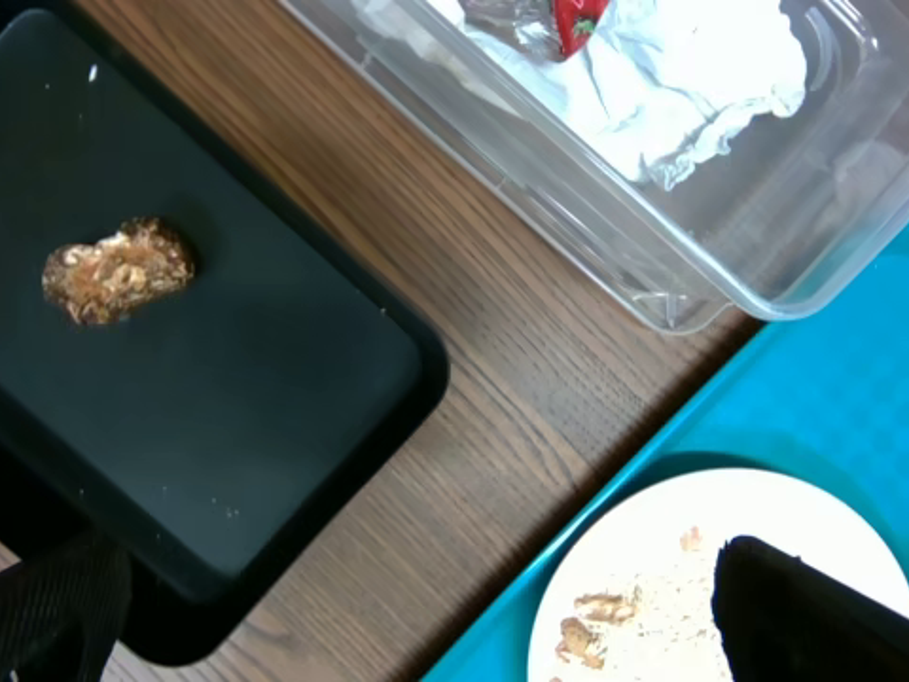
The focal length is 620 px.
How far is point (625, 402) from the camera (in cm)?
30.5
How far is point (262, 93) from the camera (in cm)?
29.3
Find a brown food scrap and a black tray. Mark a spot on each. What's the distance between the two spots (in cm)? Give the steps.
Brown food scrap: pixel (105, 277), depth ≈ 27.2 cm
Black tray: pixel (188, 429), depth ≈ 29.6 cm
Offset across the image ≈ 7.6 cm
Depth offset = 29.6 - 27.2 = 2.4 cm
Total distance = √(offset across the image² + depth offset²) = √(7.6² + 2.4²) = 8.0 cm
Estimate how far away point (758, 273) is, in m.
0.29
